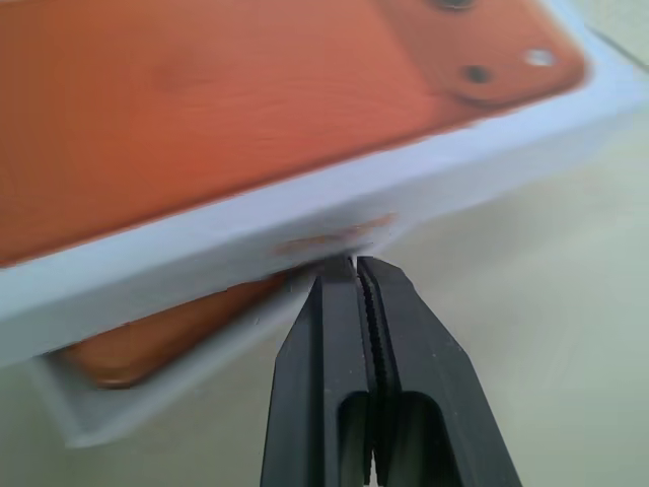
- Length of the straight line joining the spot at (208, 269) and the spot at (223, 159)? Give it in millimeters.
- around 22 mm
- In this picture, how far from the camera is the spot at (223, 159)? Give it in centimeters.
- around 8.0 cm
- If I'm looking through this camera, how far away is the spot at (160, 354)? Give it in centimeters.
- around 8.9 cm
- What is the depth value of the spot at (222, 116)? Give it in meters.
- around 0.083 m
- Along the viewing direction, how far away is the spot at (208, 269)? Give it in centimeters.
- around 8.1 cm
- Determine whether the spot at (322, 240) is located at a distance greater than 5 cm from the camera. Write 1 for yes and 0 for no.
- 1
